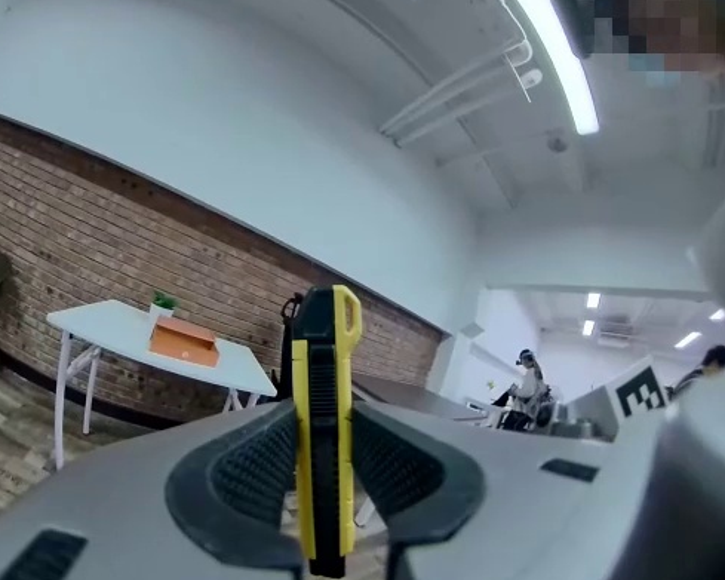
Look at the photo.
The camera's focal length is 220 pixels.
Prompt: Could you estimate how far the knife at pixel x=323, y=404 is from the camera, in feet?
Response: Roughly 0.3 feet.

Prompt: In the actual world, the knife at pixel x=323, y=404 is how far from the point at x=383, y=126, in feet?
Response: Somewhere around 7.6 feet.

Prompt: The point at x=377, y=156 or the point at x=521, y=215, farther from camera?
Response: The point at x=521, y=215.

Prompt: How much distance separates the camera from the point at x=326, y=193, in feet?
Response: Around 5.0 feet.

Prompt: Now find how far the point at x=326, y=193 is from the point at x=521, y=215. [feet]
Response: About 8.4 feet.

